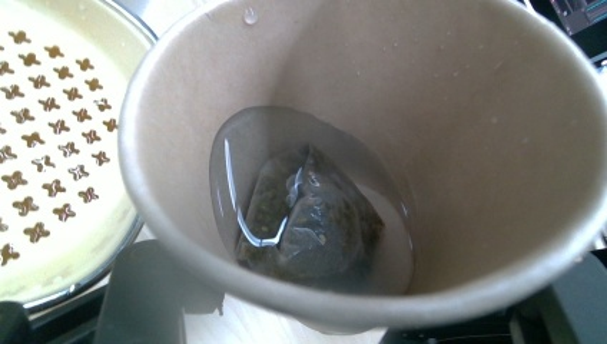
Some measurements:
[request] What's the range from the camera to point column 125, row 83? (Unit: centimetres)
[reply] approx. 16.3 centimetres
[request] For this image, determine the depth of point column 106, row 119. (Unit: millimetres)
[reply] approx. 153 millimetres
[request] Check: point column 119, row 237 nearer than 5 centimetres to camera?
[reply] no
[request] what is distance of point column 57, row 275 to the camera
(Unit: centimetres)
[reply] approx. 11.2 centimetres
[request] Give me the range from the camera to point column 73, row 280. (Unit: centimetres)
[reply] approx. 10.7 centimetres
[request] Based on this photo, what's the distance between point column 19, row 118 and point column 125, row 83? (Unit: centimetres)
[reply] approx. 4.8 centimetres
